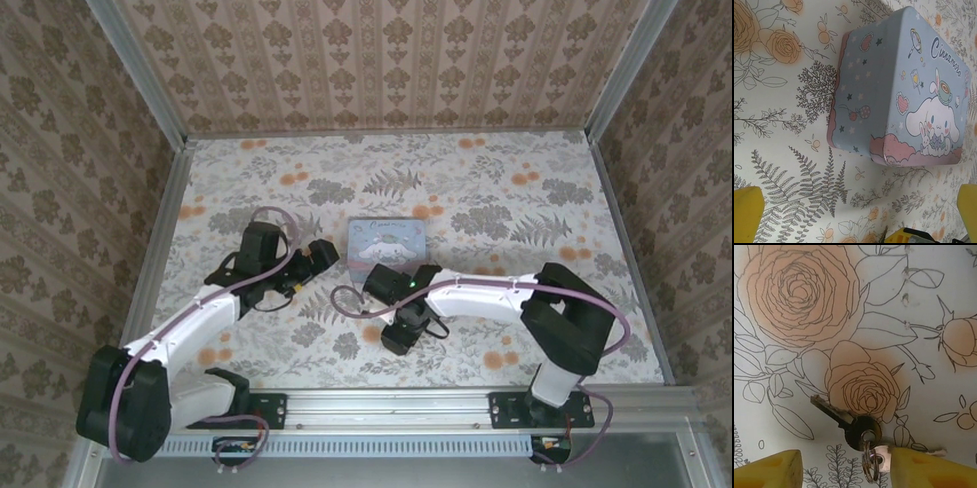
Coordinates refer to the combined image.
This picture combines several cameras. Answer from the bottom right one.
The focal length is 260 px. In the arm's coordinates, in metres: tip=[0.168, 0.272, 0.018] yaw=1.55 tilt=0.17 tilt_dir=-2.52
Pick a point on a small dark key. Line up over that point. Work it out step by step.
Small dark key: pixel (842, 421)
Going straight down, the gripper lands at: (848, 449)
Offset right in the picture ≈ -0.002 m
Offset up in the picture ≈ 0.012 m
Picture right, in the arm's axes = (cos(yaw), sin(yaw)) = (cos(1.55), sin(1.55)) = (0.021, 1.000)
Picture up, in the arm's axes = (-sin(yaw), cos(yaw)) = (-1.000, 0.021)
Move = offset right · picture right + offset up · picture up = -0.002 · (0.021, 1.000) + 0.012 · (-1.000, 0.021) = (-0.012, -0.002) m
New position = tip + move = (0.168, 0.272) + (-0.012, -0.002) = (0.156, 0.270) m
Length of the move = √((-0.012)² + (-0.002)²) = 0.012 m
Lined up to begin with (within 0.02 m)? 0.012 < 0.02, so yes
